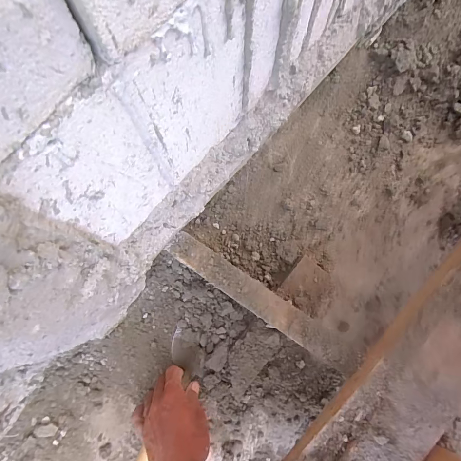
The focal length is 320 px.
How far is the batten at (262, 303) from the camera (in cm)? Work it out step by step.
Edges: (172, 241), (357, 365)
Physical size ≈ 30.9 cm
Apparent size = sqrt((357 - 172)^2 + (365 - 241)^2) = 223 px
Distance from the camera = focal length * physical size / apparent size = 320 * 30.9 / 223 = 44.3 cm
